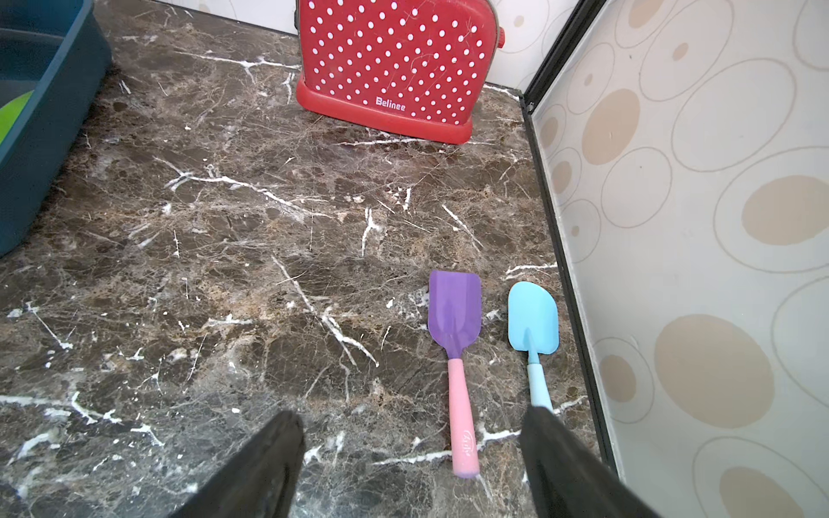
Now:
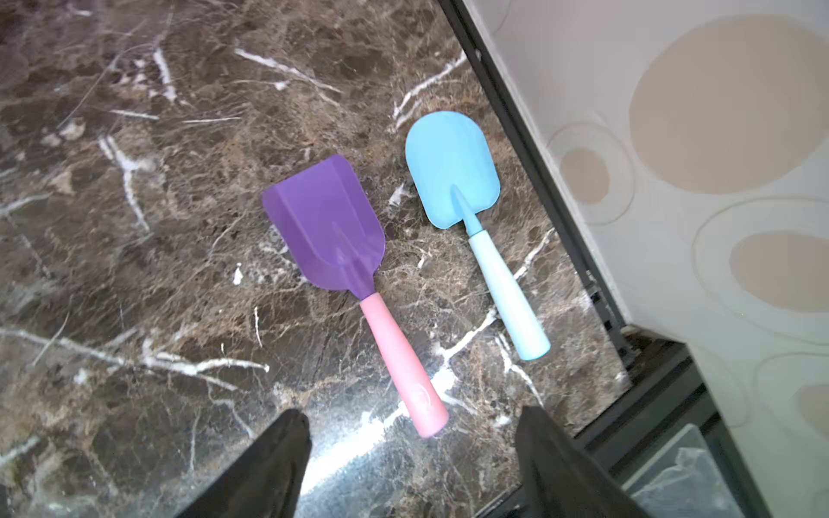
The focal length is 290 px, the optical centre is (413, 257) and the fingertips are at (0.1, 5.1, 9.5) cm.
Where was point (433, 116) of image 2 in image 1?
[530, 284]
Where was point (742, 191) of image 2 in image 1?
[727, 428]
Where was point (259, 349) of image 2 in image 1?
[379, 350]
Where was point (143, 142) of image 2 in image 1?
[382, 218]
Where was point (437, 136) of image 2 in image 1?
[529, 295]
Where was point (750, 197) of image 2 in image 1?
[733, 434]
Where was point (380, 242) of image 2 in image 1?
[474, 334]
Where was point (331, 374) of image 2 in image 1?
[409, 395]
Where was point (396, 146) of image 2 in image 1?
[502, 288]
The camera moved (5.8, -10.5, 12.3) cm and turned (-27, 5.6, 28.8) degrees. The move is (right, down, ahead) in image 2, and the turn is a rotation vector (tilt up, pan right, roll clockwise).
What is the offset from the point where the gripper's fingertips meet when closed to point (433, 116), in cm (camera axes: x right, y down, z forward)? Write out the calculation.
Match in image 1: (530, 284)
Lens distortion: small
Corrected for the turn = (530, 284) rotated by (27, -5.6, -28.8) degrees = (473, 89)
Disparity in x = 473 - 433 = 40 px
Pixels from centre = 473 - 413 = 60 px
Depth = (focal length × move right - pixels from centre × move ahead) / disparity = (290 × 5.8 - 60 × 12.3) / 40 = (1682 - 738) / 40 = 944 / 40 = 23.6 cm
Right of the camera ≈ 1.7 cm
Down from the camera ≈ -10.7 cm
From the fingertips = (right, down, depth) - fingertips = (1.7, -10.7, 23.6) - (0.1, 5.1, 9.5) = (1.6, -15.8, 14.1) cm
Between the fingers? no
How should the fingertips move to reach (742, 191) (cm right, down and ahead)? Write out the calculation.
Match in image 1: (727, 428)
Lens distortion: small
Corrected for the turn = (727, 428) rotated by (27, -5.6, -28.8) degrees = (670, 134)
Disparity in x = 670 - 742 = -72 px
Pixels from centre = 670 - 413 = 257 px
Depth = (focal length × move right - pixels from centre × move ahead) / disparity = (290 × 5.8 - 257 × 12.3) / (-72) = (1682 - 3161.1) / (-72) = -1479.1 / (-72) = 20.5 cm
Right of the camera ≈ 23.4 cm
Down from the camera ≈ -4.4 cm
From the fingertips = (right, down, depth) - fingertips = (23.4, -4.4, 20.5) - (0.1, 5.1, 9.5) = (23.3, -9.5, 11.0) cm
Between the fingers? no
